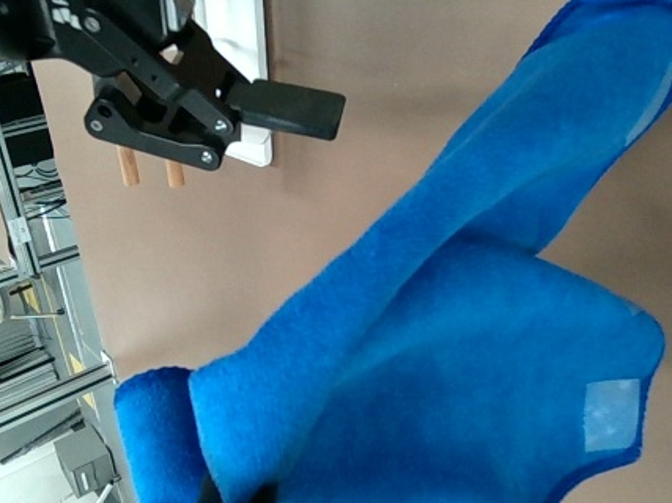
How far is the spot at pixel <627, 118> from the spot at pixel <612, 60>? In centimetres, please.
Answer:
1.7
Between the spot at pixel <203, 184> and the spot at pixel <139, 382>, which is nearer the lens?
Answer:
spot at pixel <139, 382>
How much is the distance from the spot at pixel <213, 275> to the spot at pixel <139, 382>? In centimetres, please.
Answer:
65.9
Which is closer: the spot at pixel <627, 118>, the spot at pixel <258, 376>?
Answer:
spot at pixel <258, 376>
